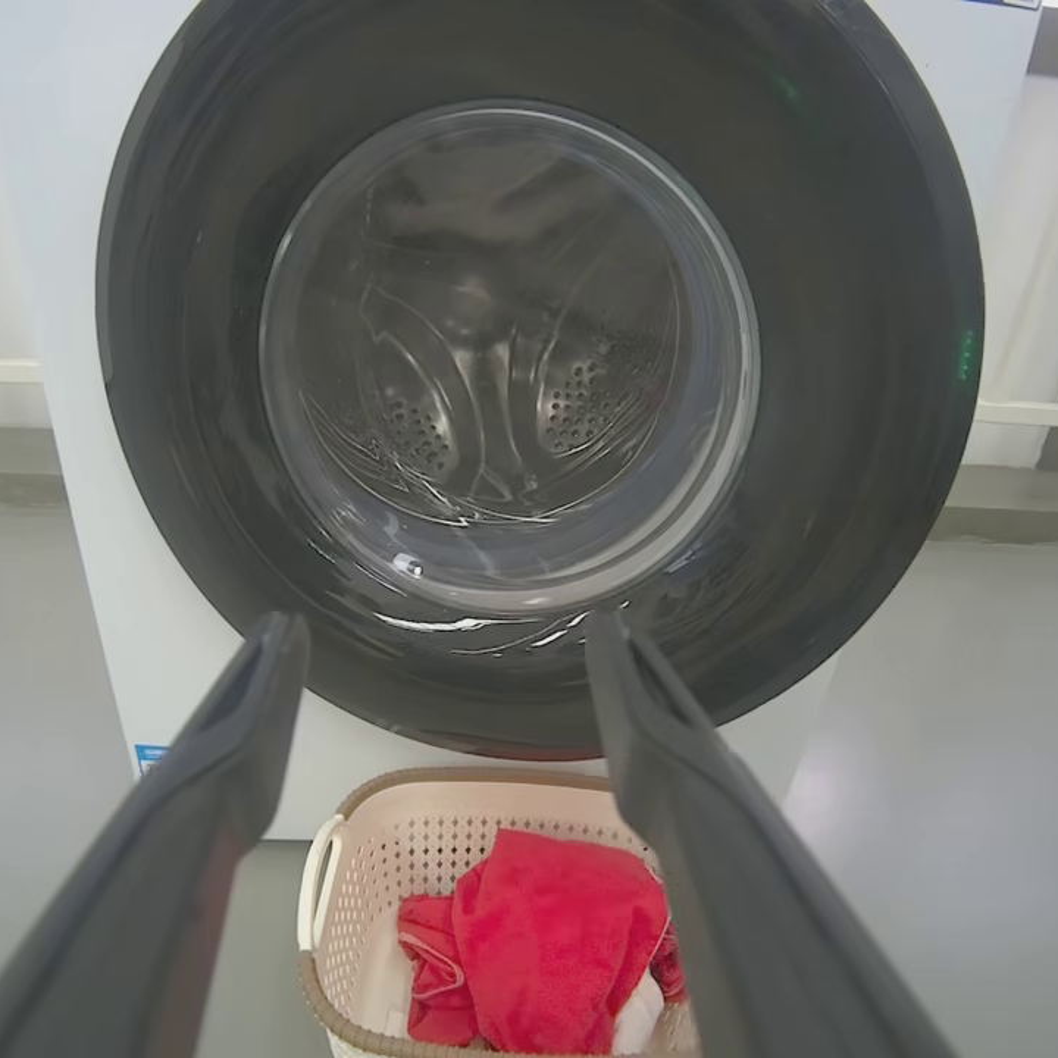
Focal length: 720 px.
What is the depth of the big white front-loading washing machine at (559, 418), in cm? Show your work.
Physical size ≈ 55.5 cm
Opposite edges: (53, 418), (970, 418)
Size in the image = 970 - 53 = 917 px
Depth = focal length * physical size / size in the image = 720 * 55.5 / 917 = 43.6 cm
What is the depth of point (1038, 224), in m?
1.223
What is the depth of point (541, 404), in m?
0.507
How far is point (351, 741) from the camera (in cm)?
59.1
